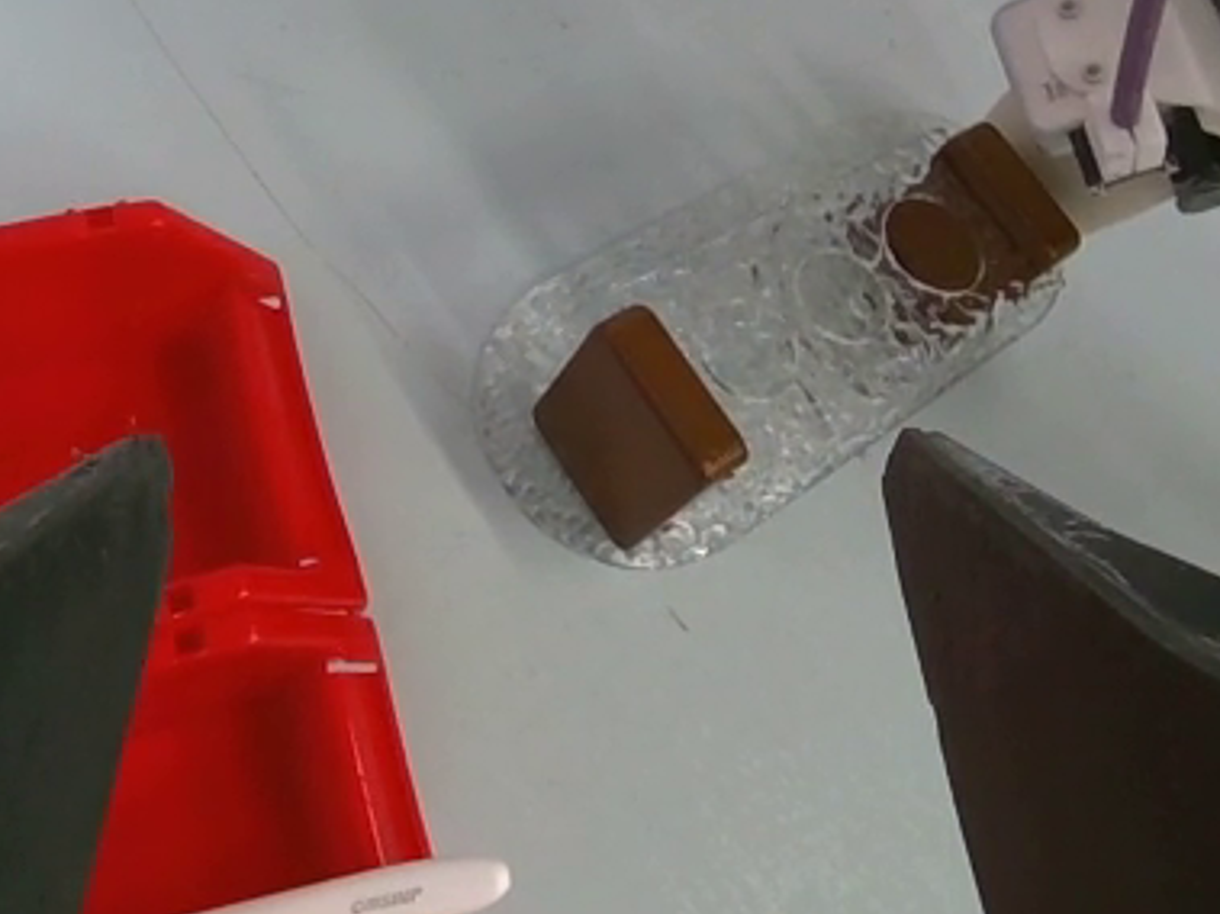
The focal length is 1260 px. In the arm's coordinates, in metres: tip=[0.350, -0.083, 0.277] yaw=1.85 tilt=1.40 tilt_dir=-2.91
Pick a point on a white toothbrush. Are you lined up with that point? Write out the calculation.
White toothbrush: pixel (400, 896)
Spot straight below the gripper: (333, 768)
Gap right in the picture ≈ 0.017 m
Gap up in the picture ≈ -0.033 m
Picture right, in the arm's axes = (cos(yaw), sin(yaw)) = (cos(1.85), sin(1.85)) = (-0.276, 0.961)
Picture up, in the arm's axes = (-sin(yaw), cos(yaw)) = (-0.961, -0.276)
Move = gap right · picture right + gap up · picture up = 0.017 · (-0.276, 0.961) + (-0.033) · (-0.961, -0.276) = (0.027, 0.025) m
New position = tip + move = (0.350, -0.083) + (0.027, 0.025) = (0.377, -0.058) m
Distance to move = √(0.027² + 0.025²) = 0.037 m
Lined up (within 0.02 m)? 0.037 ≥ 0.02, so no
